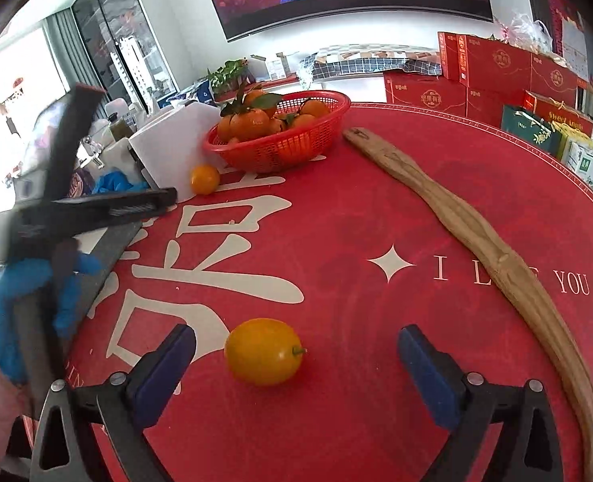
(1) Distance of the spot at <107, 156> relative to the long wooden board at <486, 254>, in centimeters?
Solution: 45.6
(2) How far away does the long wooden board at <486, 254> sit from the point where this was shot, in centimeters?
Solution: 11.9
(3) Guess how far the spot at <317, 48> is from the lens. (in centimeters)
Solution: 135.6
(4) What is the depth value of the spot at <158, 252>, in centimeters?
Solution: 21.8
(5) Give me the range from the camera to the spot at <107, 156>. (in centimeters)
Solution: 28.1
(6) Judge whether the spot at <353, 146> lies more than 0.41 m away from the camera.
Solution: No.
